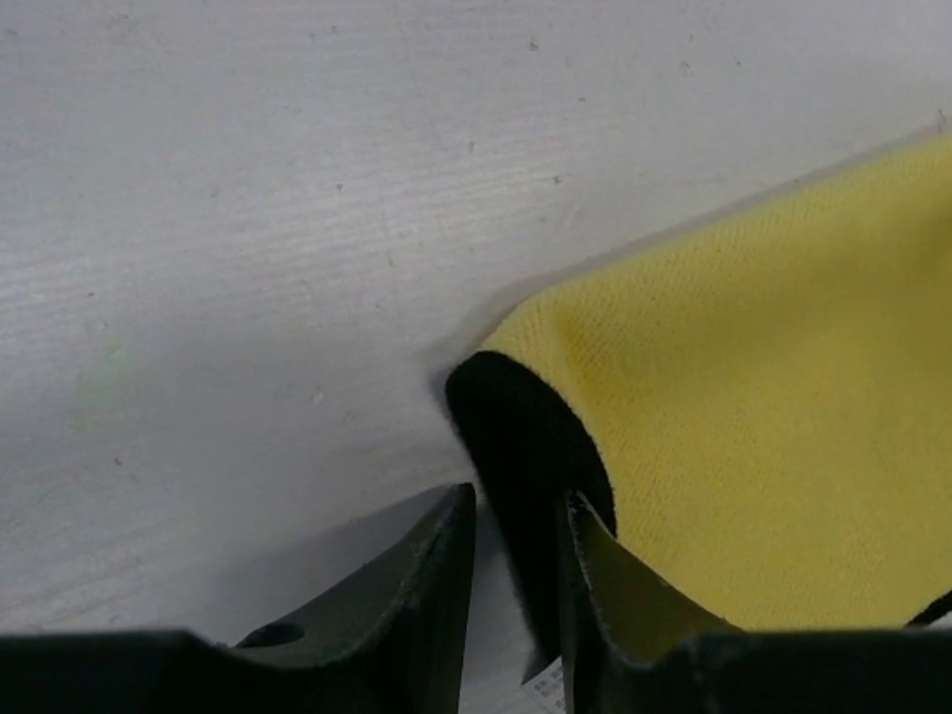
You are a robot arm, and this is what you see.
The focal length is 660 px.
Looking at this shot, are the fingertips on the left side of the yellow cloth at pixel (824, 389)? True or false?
true
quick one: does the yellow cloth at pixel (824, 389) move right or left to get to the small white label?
left
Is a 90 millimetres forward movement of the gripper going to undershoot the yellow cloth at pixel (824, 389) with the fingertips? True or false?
false
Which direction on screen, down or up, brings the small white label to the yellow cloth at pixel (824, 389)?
up
